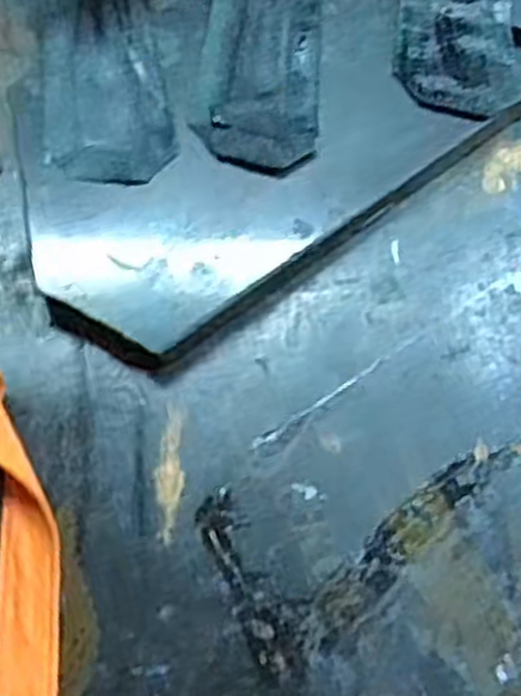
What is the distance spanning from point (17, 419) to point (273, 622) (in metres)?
0.12

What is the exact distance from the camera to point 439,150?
376 millimetres

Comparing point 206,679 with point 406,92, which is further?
point 406,92

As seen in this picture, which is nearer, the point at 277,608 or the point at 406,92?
the point at 277,608

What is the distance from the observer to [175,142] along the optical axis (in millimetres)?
369

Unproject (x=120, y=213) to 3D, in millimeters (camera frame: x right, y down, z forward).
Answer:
(-55, -53, 362)

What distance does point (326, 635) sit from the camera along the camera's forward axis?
1.119ft

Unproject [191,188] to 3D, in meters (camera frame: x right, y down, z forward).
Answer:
(-0.027, -0.064, 0.366)

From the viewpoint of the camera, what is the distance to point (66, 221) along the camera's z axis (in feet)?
1.18

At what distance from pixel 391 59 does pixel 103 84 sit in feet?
0.40

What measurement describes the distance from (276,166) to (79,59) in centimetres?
9.6

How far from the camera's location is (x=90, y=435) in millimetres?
361

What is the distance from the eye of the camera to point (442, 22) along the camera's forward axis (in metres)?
0.39

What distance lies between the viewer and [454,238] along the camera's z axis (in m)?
0.39

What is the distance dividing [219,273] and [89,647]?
5.64 inches

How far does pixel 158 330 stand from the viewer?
0.35 meters

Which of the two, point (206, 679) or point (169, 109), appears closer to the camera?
point (206, 679)

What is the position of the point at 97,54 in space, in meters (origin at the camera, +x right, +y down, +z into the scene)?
(-0.068, -0.122, 0.378)

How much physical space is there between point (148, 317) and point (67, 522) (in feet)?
0.27

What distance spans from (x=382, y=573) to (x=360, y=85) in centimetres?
19.4

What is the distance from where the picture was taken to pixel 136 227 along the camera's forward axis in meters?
0.36
